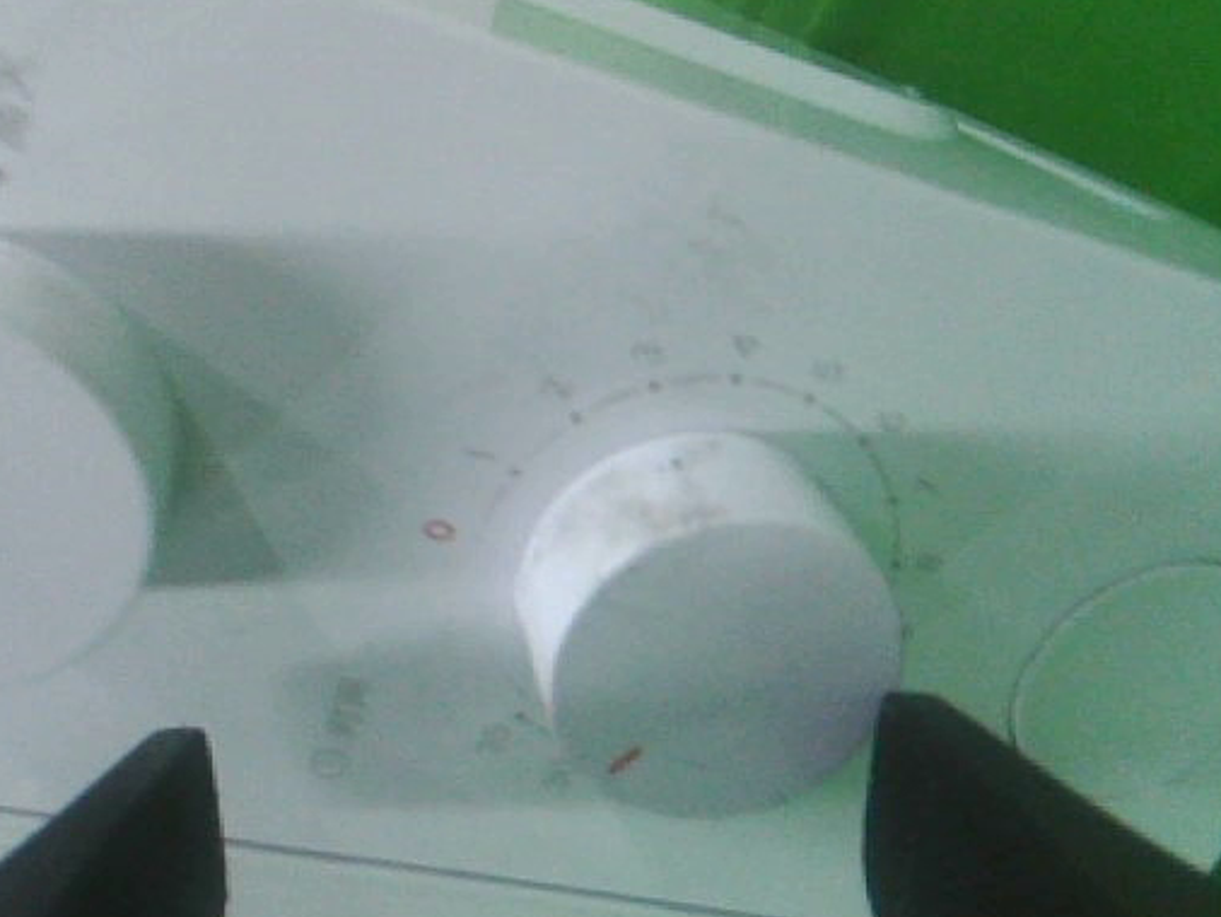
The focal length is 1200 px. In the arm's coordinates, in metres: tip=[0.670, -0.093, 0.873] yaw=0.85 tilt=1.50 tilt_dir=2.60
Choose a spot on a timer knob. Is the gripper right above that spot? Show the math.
Timer knob: pixel (708, 626)
Where the gripper would land: (516, 796)
Error right in the image: about 0.024 m
Error up in the image: about 0.003 m
Image right, in the arm's axes = (cos(yaw), sin(yaw)) = (cos(0.85), sin(0.85)) = (0.660, 0.751)
Image up, in the arm's axes = (-sin(yaw), cos(yaw)) = (-0.751, 0.660)
Move = error right * image right + error up * image up = 0.024 * (0.660, 0.751) + 0.003 * (-0.751, 0.660) = (0.014, 0.020) m
Goal = tip + move = (0.670, -0.093) + (0.014, 0.020) = (0.684, -0.073) m
Length of the move = sqrt(0.014^2 + 0.020^2) = 0.024 m
Lined up (within 0.02 m)? 0.024 >= 0.02, so no
